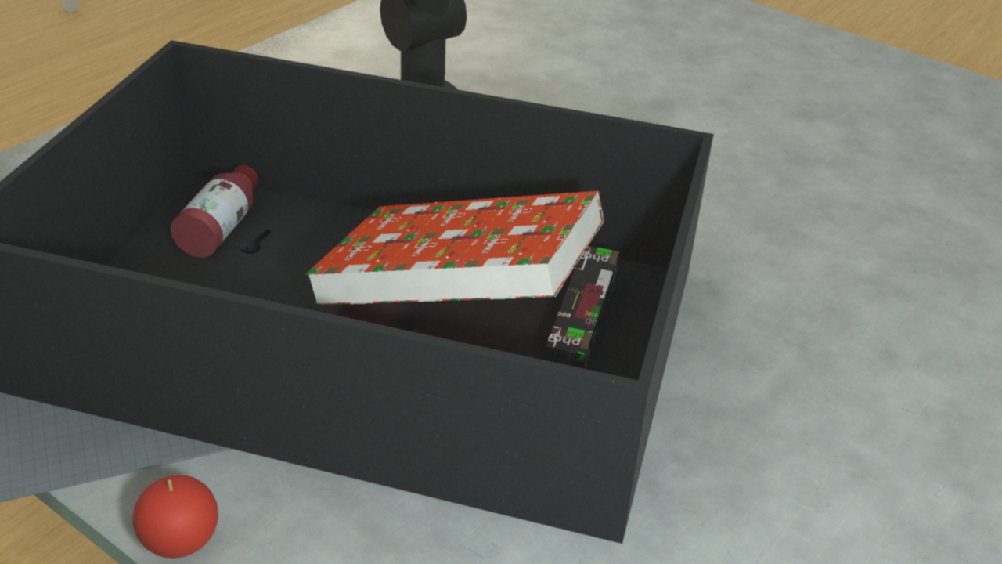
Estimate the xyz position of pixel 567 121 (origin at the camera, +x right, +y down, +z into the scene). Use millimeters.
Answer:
(69, -165, 1166)

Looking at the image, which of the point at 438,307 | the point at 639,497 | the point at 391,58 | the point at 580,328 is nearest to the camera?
the point at 639,497

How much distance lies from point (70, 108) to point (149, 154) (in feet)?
7.371

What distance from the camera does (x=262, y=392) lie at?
94.3cm

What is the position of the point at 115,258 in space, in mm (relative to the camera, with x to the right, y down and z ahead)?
(-409, -25, 1204)

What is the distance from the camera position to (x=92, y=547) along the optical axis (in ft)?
6.654

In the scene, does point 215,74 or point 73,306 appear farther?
point 215,74

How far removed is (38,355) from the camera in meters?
0.993

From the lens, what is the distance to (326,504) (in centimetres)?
95.5

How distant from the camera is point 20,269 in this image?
3.070 ft

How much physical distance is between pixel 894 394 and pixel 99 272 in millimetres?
738

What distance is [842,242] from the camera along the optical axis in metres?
1.304

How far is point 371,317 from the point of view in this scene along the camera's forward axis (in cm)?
103.6

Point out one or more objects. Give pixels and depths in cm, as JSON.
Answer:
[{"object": "bottle", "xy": [214, 211], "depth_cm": 119.9}, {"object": "key", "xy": [254, 244], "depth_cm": 123.2}]

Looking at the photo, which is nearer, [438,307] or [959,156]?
[438,307]

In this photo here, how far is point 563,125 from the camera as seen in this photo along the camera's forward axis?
46.08 inches

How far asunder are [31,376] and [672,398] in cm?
58.7

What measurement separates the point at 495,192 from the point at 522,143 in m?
0.071
